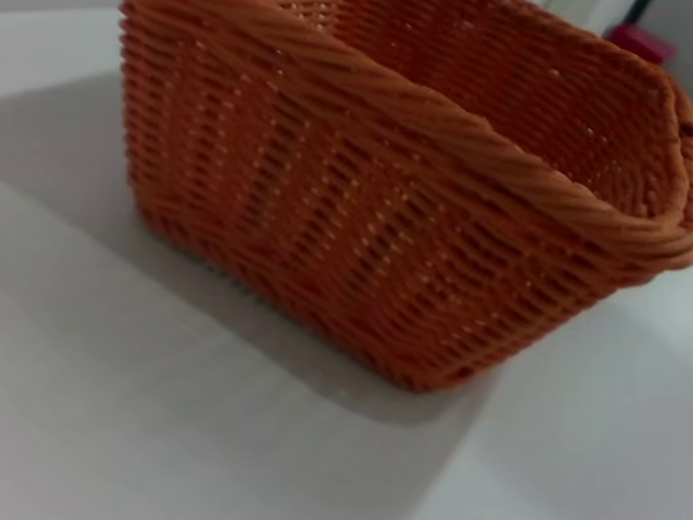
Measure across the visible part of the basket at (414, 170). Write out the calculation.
True size ≈ 17.6 cm
Opposite edges: (123, 15), (641, 283)
Size in the image = √((641 − 123)² + (283 − 15)²) = 583 px
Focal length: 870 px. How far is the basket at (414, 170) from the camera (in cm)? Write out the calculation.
Depth = focal length × true size ÷ size in the image = 870 × 17.6 ÷ 583 = 26.3 cm
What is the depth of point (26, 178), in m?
0.320
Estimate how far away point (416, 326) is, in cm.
27.7
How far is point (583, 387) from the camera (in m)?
0.358
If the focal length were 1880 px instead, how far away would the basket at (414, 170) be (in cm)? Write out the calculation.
Depth = focal length × true size ÷ size in the image = 1880 × 17.6 ÷ 583 = 56.8 cm
